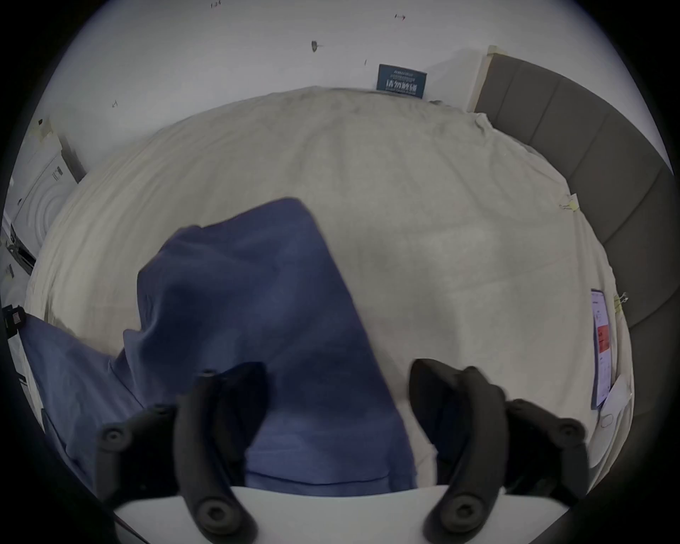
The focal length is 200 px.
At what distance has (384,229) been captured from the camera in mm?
160

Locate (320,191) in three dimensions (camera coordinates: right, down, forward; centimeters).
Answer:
(-1.9, -7.8, 18.2)

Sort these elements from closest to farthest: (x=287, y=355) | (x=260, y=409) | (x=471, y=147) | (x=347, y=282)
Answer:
(x=260, y=409) → (x=287, y=355) → (x=347, y=282) → (x=471, y=147)

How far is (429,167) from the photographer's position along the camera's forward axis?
214 mm

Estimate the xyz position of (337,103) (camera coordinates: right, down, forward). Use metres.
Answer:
(-0.006, -0.389, 0.356)

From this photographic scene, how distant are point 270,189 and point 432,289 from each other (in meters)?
0.173

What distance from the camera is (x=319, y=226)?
6.32 inches

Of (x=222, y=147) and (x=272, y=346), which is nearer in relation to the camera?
(x=272, y=346)

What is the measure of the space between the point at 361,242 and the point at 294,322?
78mm

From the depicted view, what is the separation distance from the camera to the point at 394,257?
0.148 metres

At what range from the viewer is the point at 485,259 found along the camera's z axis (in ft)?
0.487

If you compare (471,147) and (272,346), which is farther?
(471,147)

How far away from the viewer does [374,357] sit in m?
0.114

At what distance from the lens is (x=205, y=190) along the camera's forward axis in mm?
185

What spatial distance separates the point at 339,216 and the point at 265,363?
0.126 metres

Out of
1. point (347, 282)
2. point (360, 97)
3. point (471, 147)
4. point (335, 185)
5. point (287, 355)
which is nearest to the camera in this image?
point (287, 355)

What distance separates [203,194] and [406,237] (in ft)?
0.716

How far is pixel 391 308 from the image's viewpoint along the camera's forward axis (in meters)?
0.129

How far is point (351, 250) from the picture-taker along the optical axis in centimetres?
15.0

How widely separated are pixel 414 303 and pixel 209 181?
25.4 centimetres

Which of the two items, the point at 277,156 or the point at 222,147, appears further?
the point at 222,147

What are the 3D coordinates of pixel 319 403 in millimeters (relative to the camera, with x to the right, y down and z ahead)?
(-12, 77, 103)

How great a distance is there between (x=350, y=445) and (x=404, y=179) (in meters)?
0.239
